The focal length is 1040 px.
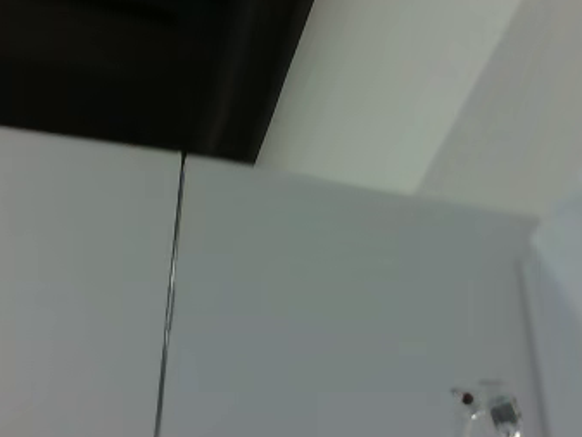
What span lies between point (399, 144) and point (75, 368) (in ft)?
4.25

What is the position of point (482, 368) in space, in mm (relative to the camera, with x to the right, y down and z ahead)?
(186, 146, 1006)

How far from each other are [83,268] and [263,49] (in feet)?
8.90

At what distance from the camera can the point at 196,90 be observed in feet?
13.10

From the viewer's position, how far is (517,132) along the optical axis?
1.63m

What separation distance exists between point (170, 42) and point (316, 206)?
9.322 feet

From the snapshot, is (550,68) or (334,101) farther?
(334,101)

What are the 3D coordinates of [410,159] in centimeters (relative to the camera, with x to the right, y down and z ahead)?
(22.9, -11.3, 201.1)

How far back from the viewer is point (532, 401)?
3.259 ft

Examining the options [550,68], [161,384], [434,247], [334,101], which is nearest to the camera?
[161,384]

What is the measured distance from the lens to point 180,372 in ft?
3.02

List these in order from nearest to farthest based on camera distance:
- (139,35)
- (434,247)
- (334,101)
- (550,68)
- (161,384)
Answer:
(161,384)
(434,247)
(550,68)
(334,101)
(139,35)

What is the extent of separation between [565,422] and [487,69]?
2.846ft

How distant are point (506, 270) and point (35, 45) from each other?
296.9 centimetres

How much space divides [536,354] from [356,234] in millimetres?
216

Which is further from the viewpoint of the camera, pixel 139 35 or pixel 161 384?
pixel 139 35

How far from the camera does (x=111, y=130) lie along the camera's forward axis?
4.11 metres

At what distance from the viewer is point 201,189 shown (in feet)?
3.48

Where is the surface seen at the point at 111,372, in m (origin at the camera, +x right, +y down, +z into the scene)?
(-0.156, 0.133, 0.904)

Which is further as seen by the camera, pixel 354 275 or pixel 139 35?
pixel 139 35

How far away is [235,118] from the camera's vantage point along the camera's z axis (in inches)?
151.75

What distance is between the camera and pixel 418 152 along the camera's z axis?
1.97 metres

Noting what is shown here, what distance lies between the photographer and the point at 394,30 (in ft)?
7.53
